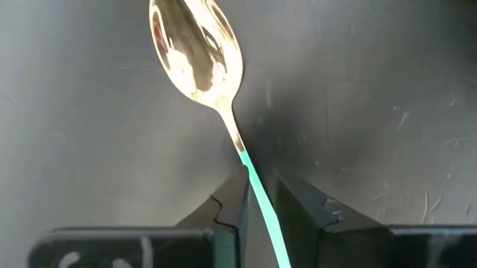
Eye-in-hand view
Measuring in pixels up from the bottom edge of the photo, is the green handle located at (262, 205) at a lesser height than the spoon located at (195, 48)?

yes

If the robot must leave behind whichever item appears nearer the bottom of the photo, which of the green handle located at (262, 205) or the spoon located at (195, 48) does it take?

the spoon

